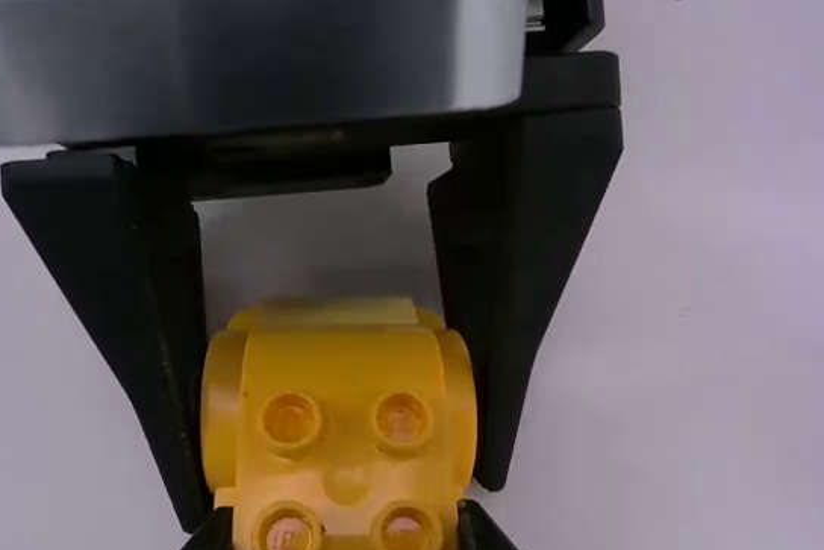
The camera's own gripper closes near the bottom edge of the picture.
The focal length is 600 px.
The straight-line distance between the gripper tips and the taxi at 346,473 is 1.5 centimetres.
